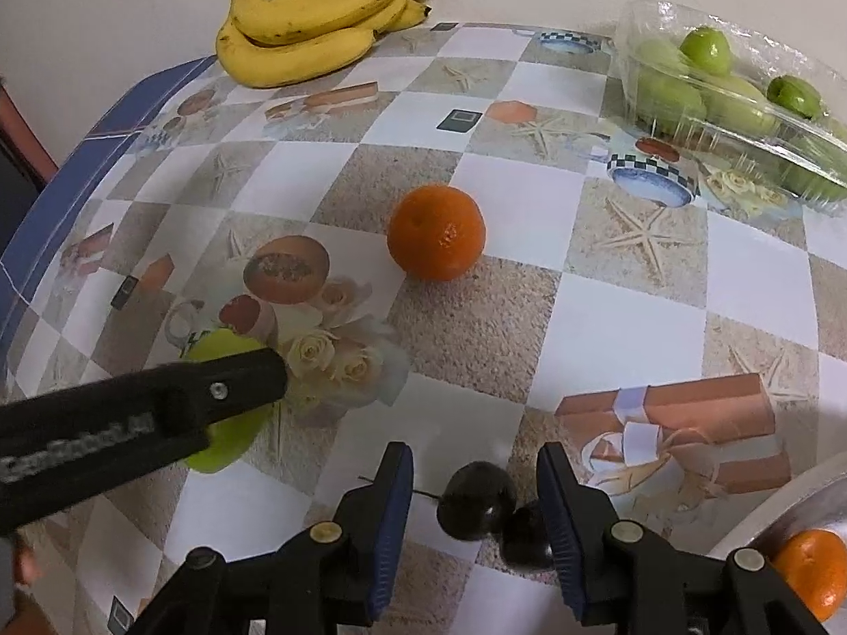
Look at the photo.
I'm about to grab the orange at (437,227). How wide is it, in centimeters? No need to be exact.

4 centimeters

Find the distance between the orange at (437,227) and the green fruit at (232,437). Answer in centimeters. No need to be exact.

11 centimeters

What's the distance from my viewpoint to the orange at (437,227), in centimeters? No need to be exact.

16 centimeters

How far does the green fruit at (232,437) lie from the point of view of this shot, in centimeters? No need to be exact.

13 centimeters

